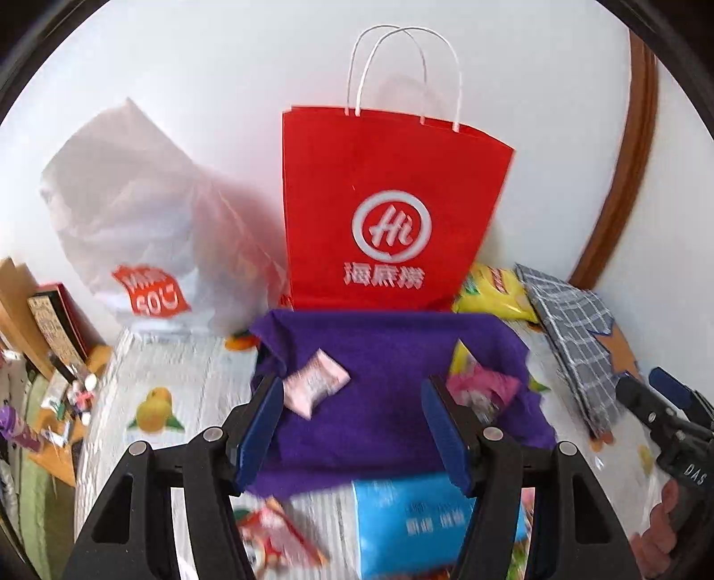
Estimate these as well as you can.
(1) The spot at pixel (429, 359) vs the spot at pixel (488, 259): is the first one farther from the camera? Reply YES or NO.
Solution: NO
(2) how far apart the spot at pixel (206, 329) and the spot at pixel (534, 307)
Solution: 20.6 inches
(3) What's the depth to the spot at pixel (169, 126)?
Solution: 9.7 inches
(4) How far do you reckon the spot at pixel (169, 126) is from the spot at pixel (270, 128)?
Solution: 5.9 inches
